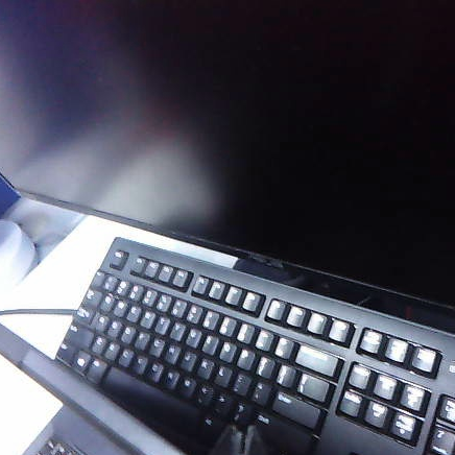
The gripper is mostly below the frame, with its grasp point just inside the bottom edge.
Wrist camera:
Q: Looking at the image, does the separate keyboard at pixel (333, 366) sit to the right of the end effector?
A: Yes
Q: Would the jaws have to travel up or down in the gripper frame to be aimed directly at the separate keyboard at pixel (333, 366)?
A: Down
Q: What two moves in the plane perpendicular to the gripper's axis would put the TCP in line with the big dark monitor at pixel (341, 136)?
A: Right: 2.9 cm, up: 2.1 cm
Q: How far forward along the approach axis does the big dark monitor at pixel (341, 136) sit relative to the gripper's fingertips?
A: Approximately 12.4 cm
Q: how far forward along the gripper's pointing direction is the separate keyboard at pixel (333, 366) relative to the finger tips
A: Approximately 19.0 cm
